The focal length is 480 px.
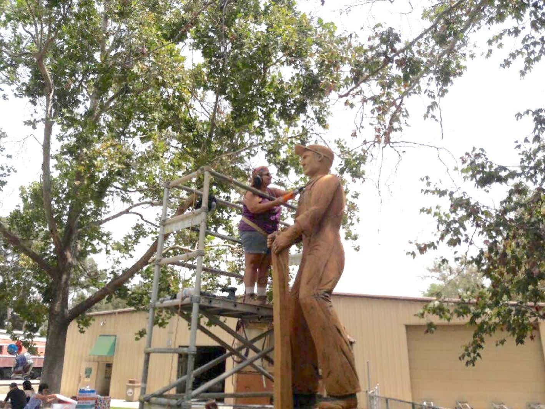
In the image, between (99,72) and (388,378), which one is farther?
(388,378)

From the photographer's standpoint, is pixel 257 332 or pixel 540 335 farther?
pixel 540 335

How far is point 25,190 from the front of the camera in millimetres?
15820

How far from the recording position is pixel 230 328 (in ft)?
17.5

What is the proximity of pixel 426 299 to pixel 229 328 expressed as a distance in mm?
15454

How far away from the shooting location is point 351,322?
19.6 m

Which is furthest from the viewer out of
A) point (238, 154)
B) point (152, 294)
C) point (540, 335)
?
point (540, 335)

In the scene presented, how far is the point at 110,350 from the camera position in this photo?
25094 millimetres

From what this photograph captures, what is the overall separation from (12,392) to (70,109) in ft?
23.1

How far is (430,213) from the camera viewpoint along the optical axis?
10.4m

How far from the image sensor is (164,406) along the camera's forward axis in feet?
15.0

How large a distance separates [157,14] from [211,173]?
811 centimetres

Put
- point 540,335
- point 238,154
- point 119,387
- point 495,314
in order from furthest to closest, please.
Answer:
point 119,387 → point 540,335 → point 238,154 → point 495,314

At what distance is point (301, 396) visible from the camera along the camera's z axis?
442cm

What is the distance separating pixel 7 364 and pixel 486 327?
30.3 meters

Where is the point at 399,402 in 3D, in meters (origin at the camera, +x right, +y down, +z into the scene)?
(3.26, 5.07, 12.22)

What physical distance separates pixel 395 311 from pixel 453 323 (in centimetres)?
220

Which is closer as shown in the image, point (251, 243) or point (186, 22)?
point (251, 243)

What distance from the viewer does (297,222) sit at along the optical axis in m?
4.56

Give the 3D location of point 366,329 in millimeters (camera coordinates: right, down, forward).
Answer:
(3809, 5076, 19391)

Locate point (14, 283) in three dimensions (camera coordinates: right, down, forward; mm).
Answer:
(-7410, 2279, 13680)

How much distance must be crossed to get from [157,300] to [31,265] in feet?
38.5

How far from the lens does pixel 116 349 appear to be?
25.2 metres
